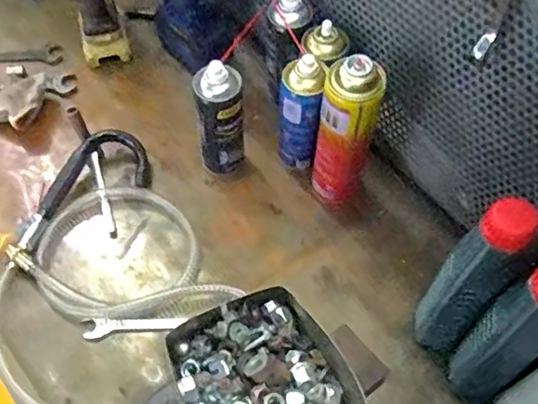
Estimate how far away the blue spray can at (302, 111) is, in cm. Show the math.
Opposite edges: (307, 52), (290, 168)
Physical size ≈ 15.9 cm
Apparent size = √((307 - 290)² + (168 - 52)²) = 117 px
Focal length ≈ 600 px
Distance = focal length × physical size / apparent size = 600 × 15.9 / 117 = 81.5 cm
